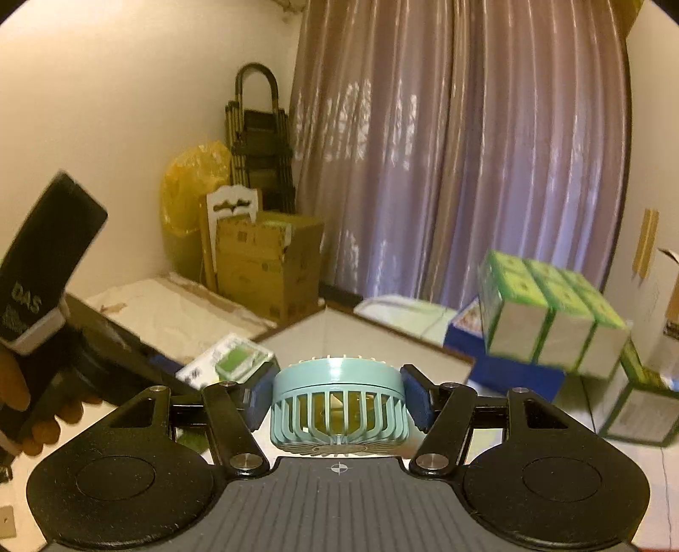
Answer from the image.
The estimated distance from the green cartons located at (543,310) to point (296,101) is 1.9 metres.
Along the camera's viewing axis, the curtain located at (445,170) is 1.3 metres out.
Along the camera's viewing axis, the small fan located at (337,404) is 0.1 metres out.
